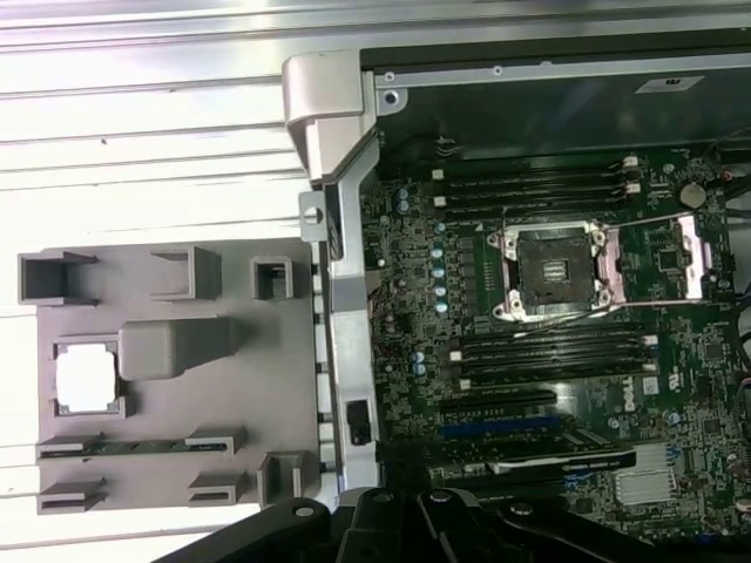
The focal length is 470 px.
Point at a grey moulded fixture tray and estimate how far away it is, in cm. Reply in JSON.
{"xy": [178, 346], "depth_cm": 23.5}
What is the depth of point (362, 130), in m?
0.21
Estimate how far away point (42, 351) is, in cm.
36.3
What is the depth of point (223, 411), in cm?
36.4
